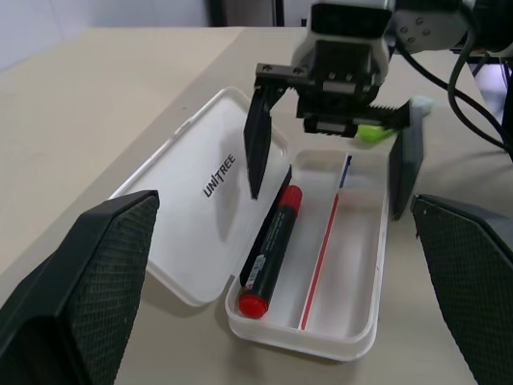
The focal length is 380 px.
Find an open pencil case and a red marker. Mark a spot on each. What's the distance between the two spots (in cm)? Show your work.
Open pencil case: at (350, 333), depth ≈ 21.1 cm
Red marker: at (270, 255), depth ≈ 24.3 cm
Difference in the image plane ≈ 5.8 cm
Depth difference = 24.3 − 21.1 = 3.2 cm
Distance = √(difference in the image plane² + depth difference²) = √(5.8² + 3.2²) = 6.6 cm
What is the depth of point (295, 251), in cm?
25.9
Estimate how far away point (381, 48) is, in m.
0.211
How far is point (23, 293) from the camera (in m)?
0.059
